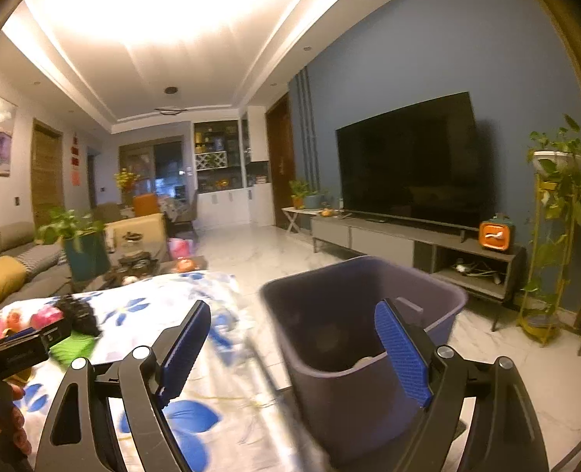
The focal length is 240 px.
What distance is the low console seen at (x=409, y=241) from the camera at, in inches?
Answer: ~53.3 in
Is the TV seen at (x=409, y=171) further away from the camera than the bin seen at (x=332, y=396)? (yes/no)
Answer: yes
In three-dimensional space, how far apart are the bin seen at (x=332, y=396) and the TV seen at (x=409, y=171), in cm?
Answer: ~169.5 cm
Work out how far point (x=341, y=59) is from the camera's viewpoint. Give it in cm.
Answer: ~205.3 cm
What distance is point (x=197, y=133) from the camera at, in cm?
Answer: ~460.8 cm
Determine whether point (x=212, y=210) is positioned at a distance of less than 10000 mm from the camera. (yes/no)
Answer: yes
